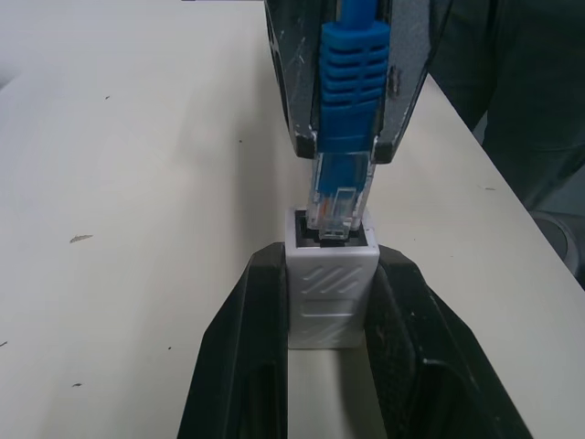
How far is the point at (398,295) to the white coupler located at (331,289)? Use millimetres.
Answer:
17 mm.
How far is the point at (388,417) to the point at (240,246)?
(1) 32 mm
(2) 67 mm
Answer:
2
How far is the point at (348,275) to the point at (217,202)?
(1) 44 mm
(2) 70 mm
Answer:
2
How far is the point at (322,427) to the point at (401,314)?
(1) 35 mm
(2) 50 mm
Answer:
1
hey which is further back, the point at (401,314) or the point at (217,202)
(1) the point at (401,314)
(2) the point at (217,202)
Answer:
2
Need depth of the white coupler located at (331,289) from the camera.
(1) 20 mm
(2) 81 mm
(3) 41 mm
(4) 10 mm
Answer:
2
Depth to the point at (398,295), please.
(1) 69 mm
(2) 44 mm
Answer:
1
